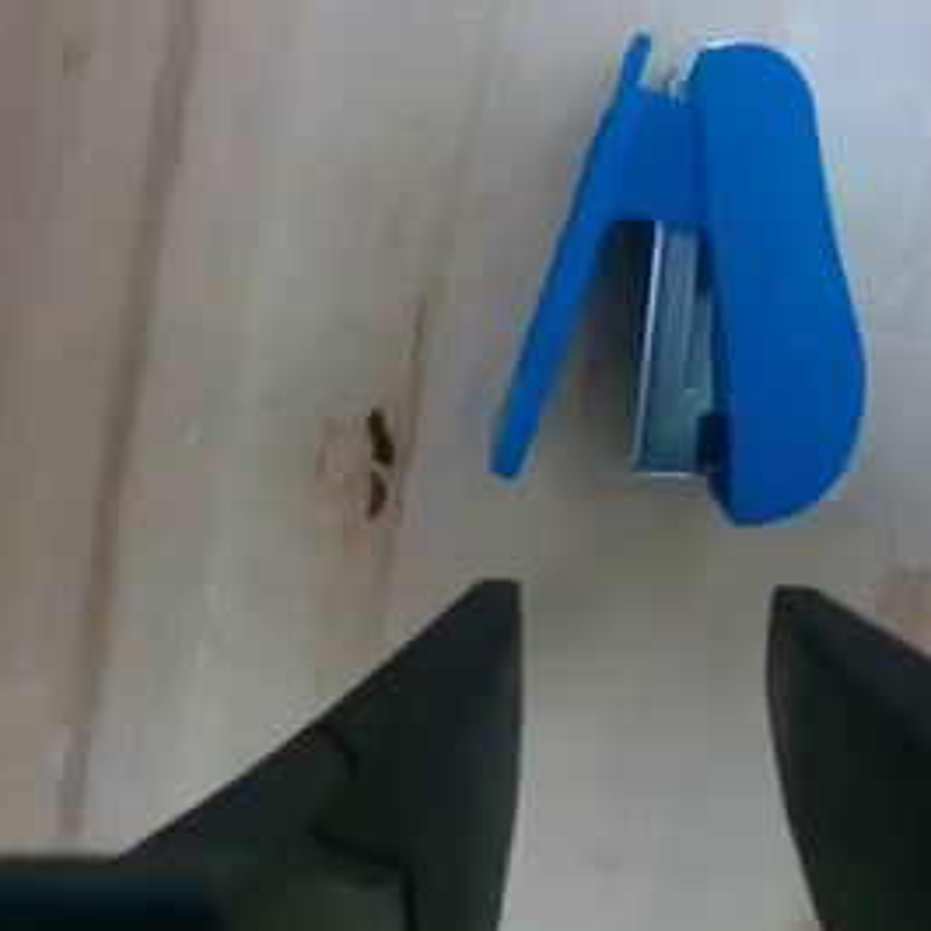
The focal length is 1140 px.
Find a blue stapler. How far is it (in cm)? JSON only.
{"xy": [705, 173], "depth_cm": 9.0}
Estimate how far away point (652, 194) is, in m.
0.094
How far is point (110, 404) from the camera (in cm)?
10.7
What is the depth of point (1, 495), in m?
0.108
